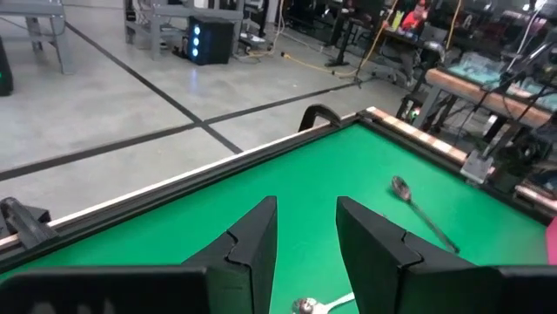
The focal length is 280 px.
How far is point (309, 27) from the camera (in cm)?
540.0
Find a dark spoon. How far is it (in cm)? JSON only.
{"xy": [401, 188], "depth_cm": 53.5}
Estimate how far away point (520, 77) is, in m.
1.845
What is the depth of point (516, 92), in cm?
171.0
